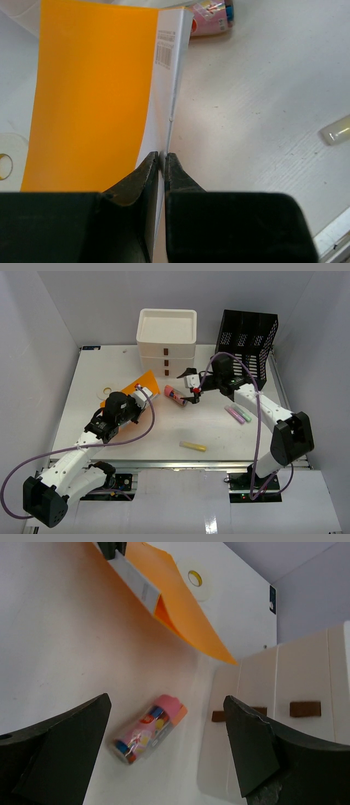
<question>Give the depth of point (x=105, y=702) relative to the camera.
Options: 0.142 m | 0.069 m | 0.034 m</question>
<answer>0.142 m</answer>
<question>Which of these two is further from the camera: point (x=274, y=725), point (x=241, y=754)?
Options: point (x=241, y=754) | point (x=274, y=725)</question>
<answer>point (x=241, y=754)</answer>
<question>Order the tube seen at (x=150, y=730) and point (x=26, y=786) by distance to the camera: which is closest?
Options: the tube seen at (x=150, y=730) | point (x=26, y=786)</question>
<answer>point (x=26, y=786)</answer>
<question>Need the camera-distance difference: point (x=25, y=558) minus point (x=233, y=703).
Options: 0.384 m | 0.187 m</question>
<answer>0.187 m</answer>
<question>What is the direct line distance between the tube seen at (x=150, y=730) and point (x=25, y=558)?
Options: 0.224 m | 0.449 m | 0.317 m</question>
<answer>0.317 m</answer>
